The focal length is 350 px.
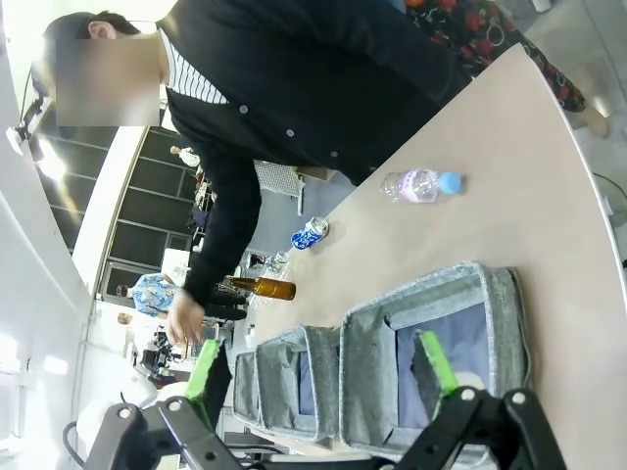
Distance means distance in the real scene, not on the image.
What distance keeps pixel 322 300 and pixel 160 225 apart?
5686 millimetres

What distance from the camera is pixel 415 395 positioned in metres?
0.476

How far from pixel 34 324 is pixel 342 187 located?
338.6 cm

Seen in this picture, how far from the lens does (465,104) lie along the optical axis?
50.1cm

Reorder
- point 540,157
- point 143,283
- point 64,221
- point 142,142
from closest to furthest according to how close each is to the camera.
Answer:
point 540,157 → point 143,283 → point 64,221 → point 142,142

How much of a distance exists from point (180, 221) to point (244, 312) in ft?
8.424

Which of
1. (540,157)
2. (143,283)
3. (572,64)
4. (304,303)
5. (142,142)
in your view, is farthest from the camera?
(142,142)

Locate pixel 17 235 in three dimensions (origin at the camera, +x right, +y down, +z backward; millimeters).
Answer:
(-2521, -64, -2245)

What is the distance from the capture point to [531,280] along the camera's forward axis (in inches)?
13.86

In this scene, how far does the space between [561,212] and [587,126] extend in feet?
3.634

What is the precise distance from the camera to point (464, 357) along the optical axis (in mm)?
411

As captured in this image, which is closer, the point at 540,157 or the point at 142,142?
the point at 540,157

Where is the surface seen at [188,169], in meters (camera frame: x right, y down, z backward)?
(-2.327, -1.368, -6.217)

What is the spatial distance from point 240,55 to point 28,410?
3.964 m

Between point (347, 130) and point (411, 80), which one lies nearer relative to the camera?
point (411, 80)

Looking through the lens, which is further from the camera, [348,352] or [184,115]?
[184,115]

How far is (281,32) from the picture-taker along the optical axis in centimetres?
49.8

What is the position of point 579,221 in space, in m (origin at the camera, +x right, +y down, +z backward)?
(0.288, -0.023, -0.303)

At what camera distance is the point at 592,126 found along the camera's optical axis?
0.987 m

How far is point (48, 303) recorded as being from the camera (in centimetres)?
316.1

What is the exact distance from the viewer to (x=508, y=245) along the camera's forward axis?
39.2cm

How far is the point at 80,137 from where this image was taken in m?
5.175

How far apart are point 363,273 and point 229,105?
0.421 meters
